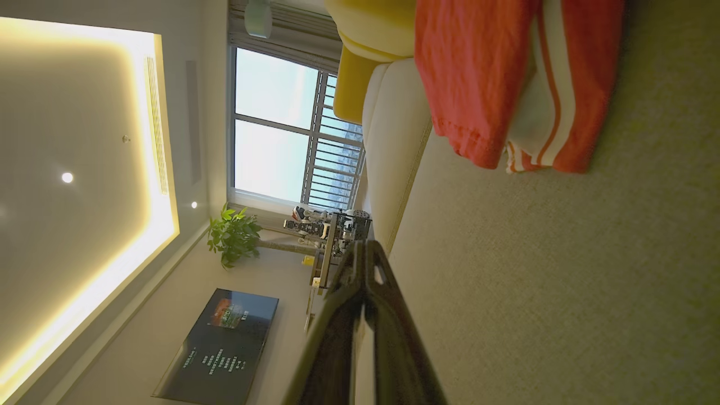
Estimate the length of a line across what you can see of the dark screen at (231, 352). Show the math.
True span ≈ 73.2 cm
Edge pixels: (186, 337), (259, 361)
Span in pixels = sqrt((259 - 186)^2 + (361 - 337)^2) = 77 px
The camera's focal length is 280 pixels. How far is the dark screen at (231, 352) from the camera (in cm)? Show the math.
Depth = focal length * true span / span in pixels = 280 * 73.2 / 77 = 266.2 cm
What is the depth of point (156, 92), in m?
2.61
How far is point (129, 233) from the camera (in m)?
2.74
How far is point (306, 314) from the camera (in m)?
3.14
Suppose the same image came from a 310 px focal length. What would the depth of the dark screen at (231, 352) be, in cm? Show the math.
Depth = focal length * true span / span in pixels = 310 * 73.2 / 77 = 294.7 cm
